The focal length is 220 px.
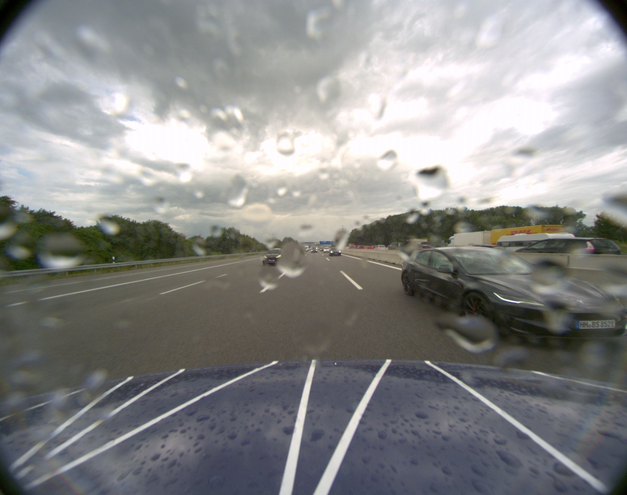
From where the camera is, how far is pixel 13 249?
19.9m

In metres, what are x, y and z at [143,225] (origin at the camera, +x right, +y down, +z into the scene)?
(-28.99, -4.14, 37.23)

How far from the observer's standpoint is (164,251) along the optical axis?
39469 millimetres

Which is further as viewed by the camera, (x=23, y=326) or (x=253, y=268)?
(x=253, y=268)

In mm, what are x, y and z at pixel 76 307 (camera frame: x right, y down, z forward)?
(-7576, 1820, 7014)

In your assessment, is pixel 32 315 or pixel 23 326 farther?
pixel 32 315

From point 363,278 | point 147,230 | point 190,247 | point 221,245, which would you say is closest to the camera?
point 363,278

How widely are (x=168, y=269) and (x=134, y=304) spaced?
1559 centimetres

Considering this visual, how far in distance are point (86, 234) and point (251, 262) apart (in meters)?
22.9

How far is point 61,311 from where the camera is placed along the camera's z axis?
656cm

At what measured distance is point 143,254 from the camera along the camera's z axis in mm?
34476

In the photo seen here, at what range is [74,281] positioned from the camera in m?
13.8

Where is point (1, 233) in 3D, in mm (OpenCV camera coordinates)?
(-28814, -1528, 20256)

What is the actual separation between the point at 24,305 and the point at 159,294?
12.9 ft

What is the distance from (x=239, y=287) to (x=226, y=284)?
4.58 feet

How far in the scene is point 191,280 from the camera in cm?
1267

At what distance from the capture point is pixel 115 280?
45.1ft

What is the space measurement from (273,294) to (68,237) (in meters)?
31.9

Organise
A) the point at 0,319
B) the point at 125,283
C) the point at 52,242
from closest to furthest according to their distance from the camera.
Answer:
the point at 0,319
the point at 125,283
the point at 52,242

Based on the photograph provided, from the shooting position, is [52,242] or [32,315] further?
[52,242]

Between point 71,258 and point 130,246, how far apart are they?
12.3m

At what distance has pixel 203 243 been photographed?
180 ft

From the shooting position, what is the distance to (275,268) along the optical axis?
58.8 ft
